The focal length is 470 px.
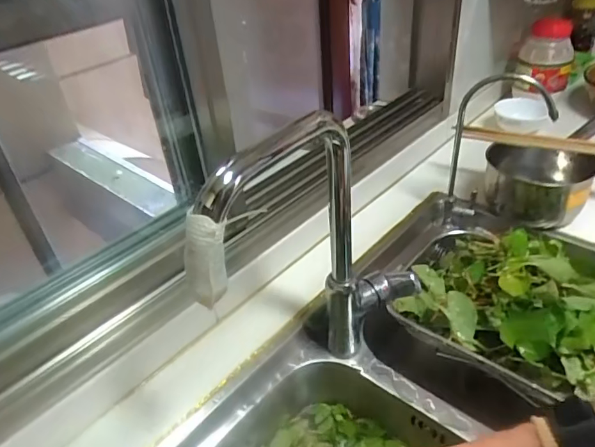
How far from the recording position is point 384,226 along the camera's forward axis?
3.008ft

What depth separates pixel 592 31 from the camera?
1.277m

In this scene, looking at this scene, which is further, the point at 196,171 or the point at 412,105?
the point at 412,105

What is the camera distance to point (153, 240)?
0.555 meters

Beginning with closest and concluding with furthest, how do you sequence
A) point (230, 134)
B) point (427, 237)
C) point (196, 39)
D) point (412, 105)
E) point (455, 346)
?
point (196, 39) → point (230, 134) → point (455, 346) → point (427, 237) → point (412, 105)

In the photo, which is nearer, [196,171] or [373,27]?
[196,171]

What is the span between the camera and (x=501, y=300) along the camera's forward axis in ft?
2.030

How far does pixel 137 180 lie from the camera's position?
2658 mm

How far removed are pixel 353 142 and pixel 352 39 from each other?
4.488 ft

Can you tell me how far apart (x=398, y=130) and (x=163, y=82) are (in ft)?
1.609

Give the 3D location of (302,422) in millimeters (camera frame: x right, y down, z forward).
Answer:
(7, 272, 646)

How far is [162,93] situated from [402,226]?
449 millimetres

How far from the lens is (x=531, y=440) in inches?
15.42

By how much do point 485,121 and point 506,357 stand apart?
65.1 centimetres

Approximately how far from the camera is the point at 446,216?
83.1 centimetres

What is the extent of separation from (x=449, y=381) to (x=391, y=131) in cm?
44.3

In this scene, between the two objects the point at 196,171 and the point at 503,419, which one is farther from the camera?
the point at 503,419

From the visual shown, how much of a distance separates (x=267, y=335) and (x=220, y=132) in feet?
0.982

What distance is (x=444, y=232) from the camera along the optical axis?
80.8 cm

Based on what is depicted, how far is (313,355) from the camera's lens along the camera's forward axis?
625 millimetres

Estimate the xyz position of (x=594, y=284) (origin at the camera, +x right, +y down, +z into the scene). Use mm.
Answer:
(384, 79, 611)

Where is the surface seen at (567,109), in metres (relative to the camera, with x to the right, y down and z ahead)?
(0.613, -0.258, 1.075)

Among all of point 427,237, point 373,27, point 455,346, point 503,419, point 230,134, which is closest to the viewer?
point 230,134
